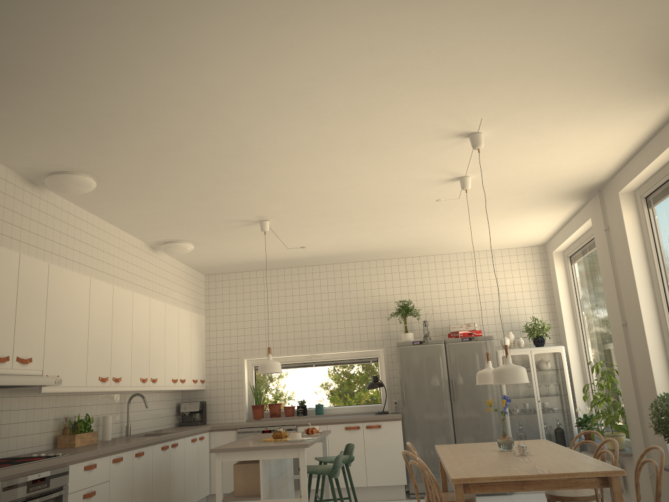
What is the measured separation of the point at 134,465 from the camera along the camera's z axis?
499 cm

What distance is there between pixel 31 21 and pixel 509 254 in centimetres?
627

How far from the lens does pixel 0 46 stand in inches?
106

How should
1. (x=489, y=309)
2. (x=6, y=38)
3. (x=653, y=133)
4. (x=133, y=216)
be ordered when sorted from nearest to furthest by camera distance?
(x=6, y=38), (x=653, y=133), (x=133, y=216), (x=489, y=309)

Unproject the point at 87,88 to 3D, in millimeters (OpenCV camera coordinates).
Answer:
(-1321, -844, 3095)

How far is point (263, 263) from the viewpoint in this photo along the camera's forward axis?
747 cm

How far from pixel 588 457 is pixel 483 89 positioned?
2304 mm

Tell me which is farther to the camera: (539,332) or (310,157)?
(539,332)

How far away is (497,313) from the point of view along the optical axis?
739 cm

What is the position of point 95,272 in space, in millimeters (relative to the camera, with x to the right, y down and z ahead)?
(-2099, 229, 5079)

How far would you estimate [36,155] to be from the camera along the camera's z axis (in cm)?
387

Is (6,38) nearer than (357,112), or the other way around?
(6,38)

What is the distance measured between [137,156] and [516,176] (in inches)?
119

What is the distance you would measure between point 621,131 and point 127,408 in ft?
17.4

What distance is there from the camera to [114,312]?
17.5 ft

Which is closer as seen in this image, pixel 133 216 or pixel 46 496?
pixel 46 496

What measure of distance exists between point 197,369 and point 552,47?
583cm

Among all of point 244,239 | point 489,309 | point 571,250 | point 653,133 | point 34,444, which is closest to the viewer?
point 653,133

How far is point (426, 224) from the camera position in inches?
243

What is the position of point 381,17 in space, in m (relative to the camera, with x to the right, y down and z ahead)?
(0.22, -1.05, 2.66)

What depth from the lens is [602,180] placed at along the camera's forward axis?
16.8 feet

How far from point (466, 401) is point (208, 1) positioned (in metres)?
5.48

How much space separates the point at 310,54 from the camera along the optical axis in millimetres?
2916
